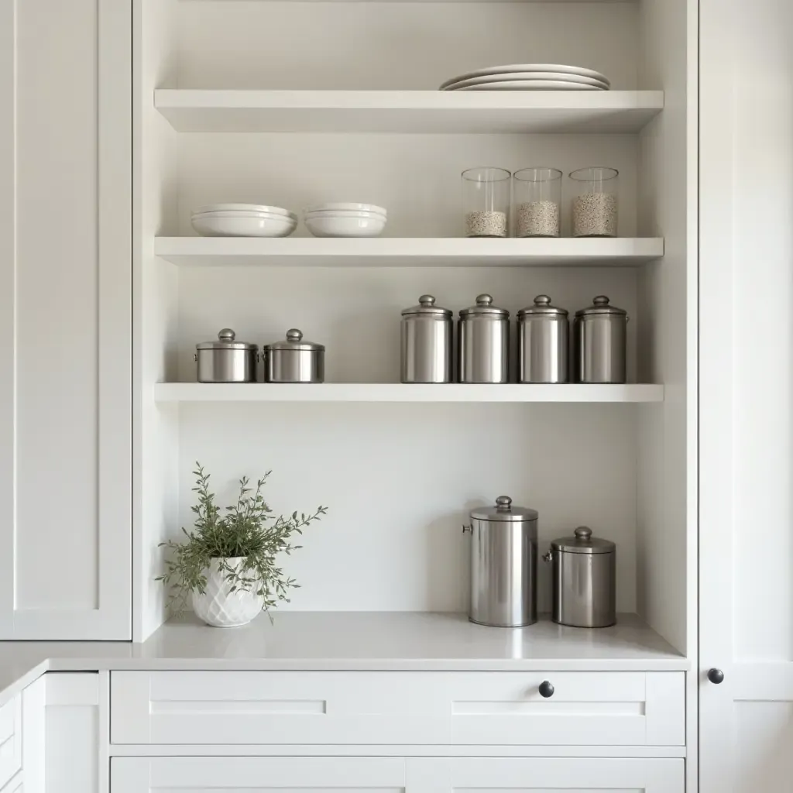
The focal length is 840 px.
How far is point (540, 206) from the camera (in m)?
2.146
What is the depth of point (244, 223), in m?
2.086
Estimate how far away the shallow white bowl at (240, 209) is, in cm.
207.8
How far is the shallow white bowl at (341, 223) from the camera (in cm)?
209.2
